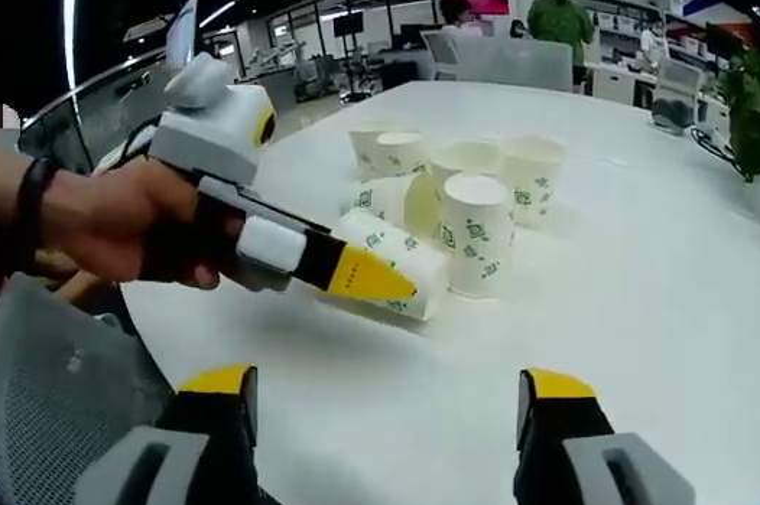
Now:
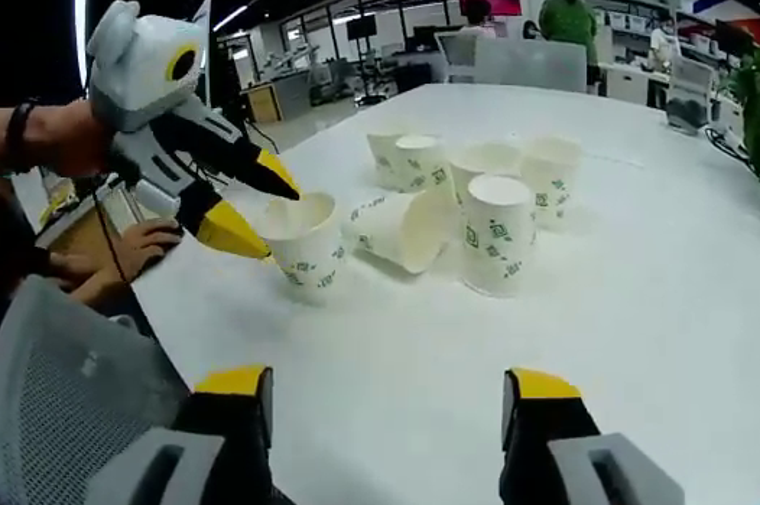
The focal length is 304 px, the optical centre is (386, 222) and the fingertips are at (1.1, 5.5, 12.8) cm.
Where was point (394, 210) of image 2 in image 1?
[374, 207]
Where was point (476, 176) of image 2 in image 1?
[453, 175]
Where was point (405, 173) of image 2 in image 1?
[385, 170]
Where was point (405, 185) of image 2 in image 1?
[385, 181]
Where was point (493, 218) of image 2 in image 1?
[470, 218]
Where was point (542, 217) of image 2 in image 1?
[524, 215]
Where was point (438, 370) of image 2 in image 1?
[419, 371]
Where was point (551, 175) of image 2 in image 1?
[534, 173]
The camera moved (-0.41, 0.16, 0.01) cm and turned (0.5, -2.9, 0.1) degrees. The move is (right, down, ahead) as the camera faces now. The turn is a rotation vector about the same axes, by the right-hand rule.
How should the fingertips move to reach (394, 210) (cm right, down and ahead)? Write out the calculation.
In image 1: (374, 207)
Lens distortion: small
With the camera's turn undone = (374, 207) rotated by (-0.5, 2.9, -0.1) degrees = (389, 210)
Disparity in x = 389 - 394 = -5 px, too small to triangulate
Depth by eye ~ 26.1 cm
Right of the camera = (x - centre x) * depth / focal length = (394 - 386) * 26.1 / 304 = 0.7 cm
Down from the camera = (y - centre y) * depth / focal length = (210 - 222) * 26.1 / 304 = -1.0 cm
From the fingertips = (right, down, depth) - fingertips = (0.7, -1.0, 26.1) - (1.1, 5.5, 12.8) = (-0.4, -6.5, 13.3) cm
Is that point where the fingertips would close? no
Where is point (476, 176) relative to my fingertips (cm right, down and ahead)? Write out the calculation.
In image 1: (453, 175)
Lens distortion: small
With the camera's turn undone = (453, 175) rotated by (-0.5, 2.9, -0.1) degrees = (469, 177)
Disparity in x = 469 - 476 = -7 px, too small to triangulate
Depth by eye ~ 25.6 cm
Right of the camera ~ 7.9 cm
Down from the camera ~ -4.0 cm
From the fingertips = (right, down, depth) - fingertips = (7.9, -4.0, 25.6) - (1.1, 5.5, 12.8) = (6.8, -9.5, 12.8) cm
Is that point where the fingertips would close? no
